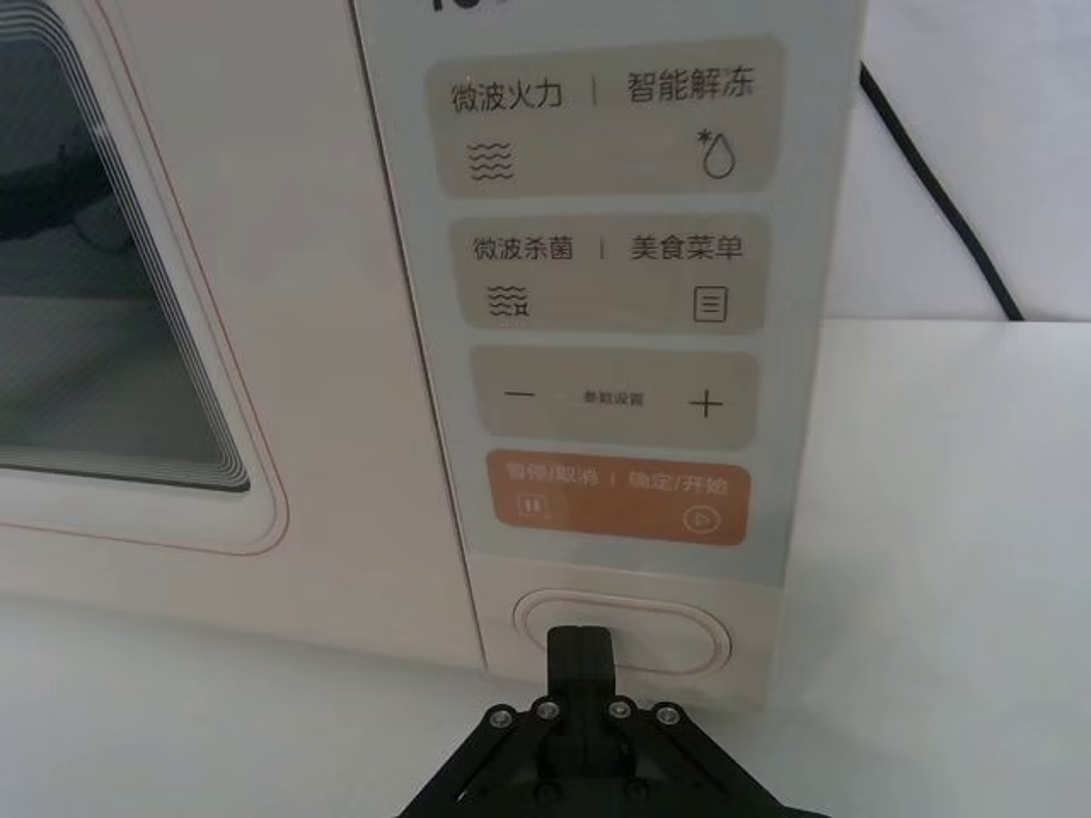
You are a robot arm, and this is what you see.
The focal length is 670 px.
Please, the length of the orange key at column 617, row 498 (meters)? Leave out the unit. 0.059
